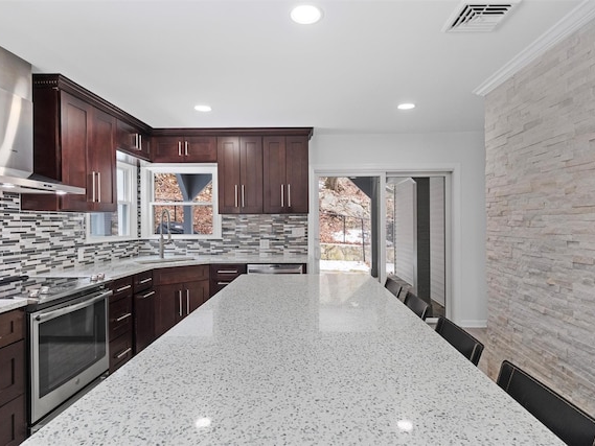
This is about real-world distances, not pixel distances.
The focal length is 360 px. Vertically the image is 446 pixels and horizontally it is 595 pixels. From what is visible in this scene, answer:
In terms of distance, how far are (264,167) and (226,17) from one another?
235 cm

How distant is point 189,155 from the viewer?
420cm

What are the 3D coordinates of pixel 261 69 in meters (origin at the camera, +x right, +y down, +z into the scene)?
(-0.24, -1.06, 2.47)

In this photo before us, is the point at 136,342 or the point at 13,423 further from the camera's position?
the point at 136,342

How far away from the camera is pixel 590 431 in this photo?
71 centimetres

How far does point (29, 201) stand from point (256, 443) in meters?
2.91

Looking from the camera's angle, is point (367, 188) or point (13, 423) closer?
point (13, 423)

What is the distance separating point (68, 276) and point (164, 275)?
968 mm

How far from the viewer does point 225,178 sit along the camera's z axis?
417cm

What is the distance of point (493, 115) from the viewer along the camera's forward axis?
2.77 metres

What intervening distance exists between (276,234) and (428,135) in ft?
7.47

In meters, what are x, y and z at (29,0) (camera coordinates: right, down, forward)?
(-1.26, -1.05, 1.71)

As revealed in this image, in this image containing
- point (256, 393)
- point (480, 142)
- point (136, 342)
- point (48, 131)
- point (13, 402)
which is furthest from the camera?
point (480, 142)

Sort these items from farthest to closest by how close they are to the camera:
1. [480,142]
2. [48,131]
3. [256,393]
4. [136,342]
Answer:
1. [480,142]
2. [136,342]
3. [48,131]
4. [256,393]

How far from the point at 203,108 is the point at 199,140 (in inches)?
36.2

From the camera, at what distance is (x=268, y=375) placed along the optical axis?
3.06 feet

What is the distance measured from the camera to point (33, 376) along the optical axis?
2.06m

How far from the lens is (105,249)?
12.5 ft

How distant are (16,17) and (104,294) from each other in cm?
180

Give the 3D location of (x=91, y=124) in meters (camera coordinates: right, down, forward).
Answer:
(-1.73, -0.83, 3.05)

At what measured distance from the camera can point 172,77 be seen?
8.57ft

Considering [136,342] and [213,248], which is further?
[213,248]

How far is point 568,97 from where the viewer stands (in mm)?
1932
